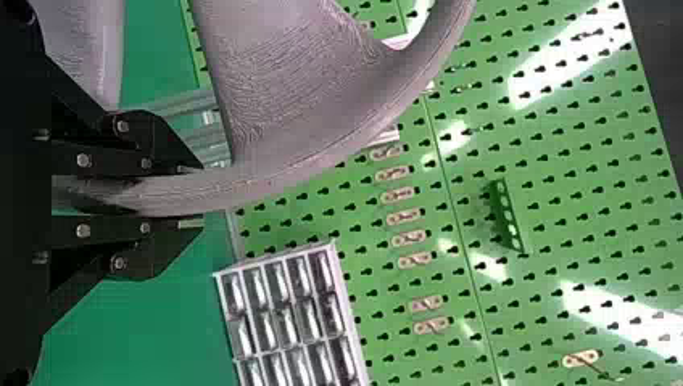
Guess how far the point at (447, 164) is from the lens. Answer in centimeters. 78.4
What's the as-the-crow-flies distance from the point at (447, 164) to the point at (627, 98) in centimeters? 43.4
For this image, determine the depth of the point at (469, 50). Answer in centimeters. 79.3
Compute the norm of the vector from the point at (587, 201) to the point at (469, 50). Answer in centimeters. 43.1
Between the point at (223, 349) and the point at (577, 206), what's the distance in centimeters? 79.2
Is the point at (223, 349) in front of the point at (471, 330), as seen from the camera? Yes.
Tell me the distance from the viewpoint to the point at (577, 206). Answer in centimeters. 77.0
